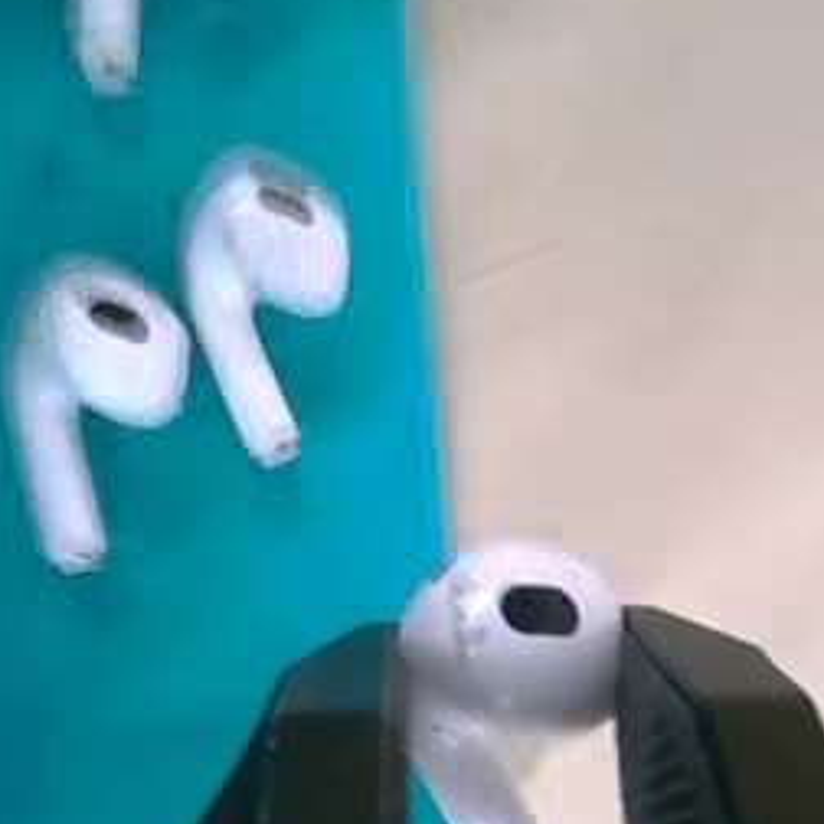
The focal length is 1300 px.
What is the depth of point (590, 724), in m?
0.098
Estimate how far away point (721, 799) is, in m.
0.071
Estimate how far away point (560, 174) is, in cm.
20.1
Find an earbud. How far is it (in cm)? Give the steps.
Location: (99, 341)
Endpoints: (30, 498), (141, 286)
Apparent span = √((141 − 30)² + (498 − 286)²) = 239 px
Physical span ≈ 3.2 cm
Distance = focal length × physical span ÷ apparent span = 1300 × 3.2 ÷ 239 = 17.4 cm
